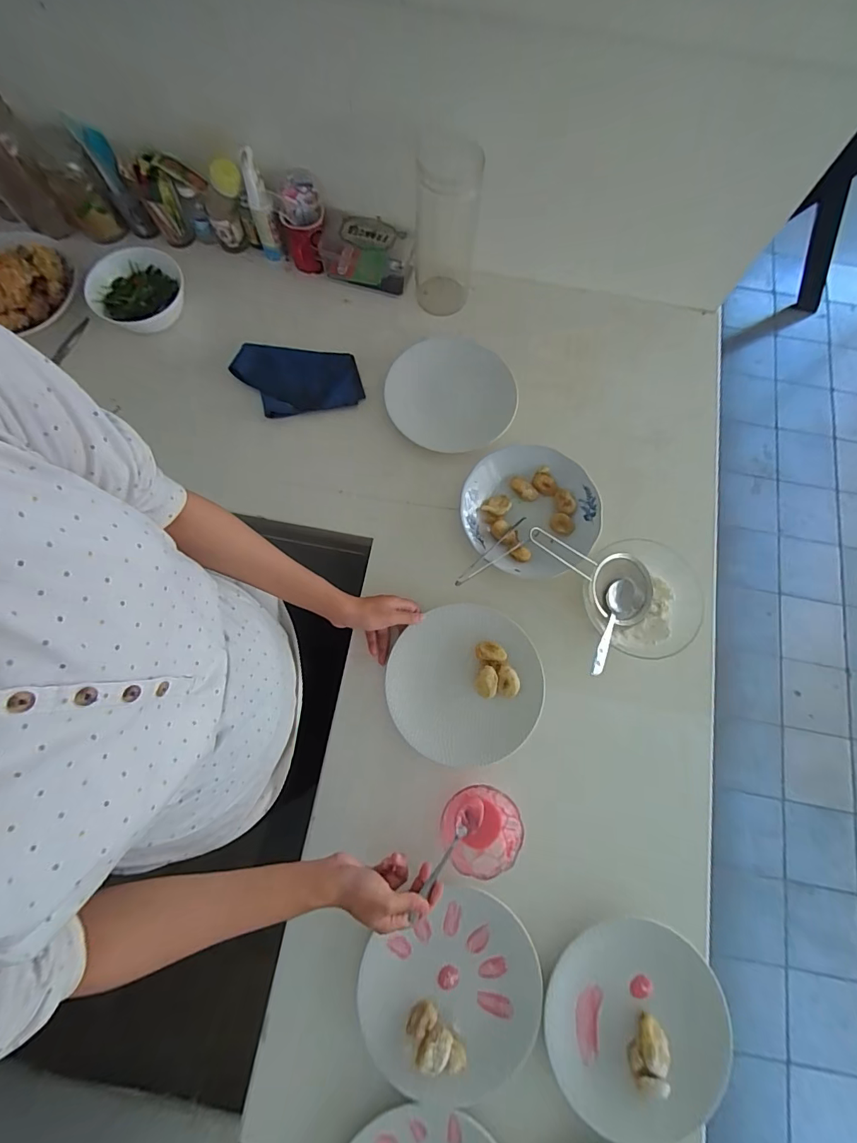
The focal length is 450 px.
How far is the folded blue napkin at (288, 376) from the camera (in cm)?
69.6
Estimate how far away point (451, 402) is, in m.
0.674
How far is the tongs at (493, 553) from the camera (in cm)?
61.0
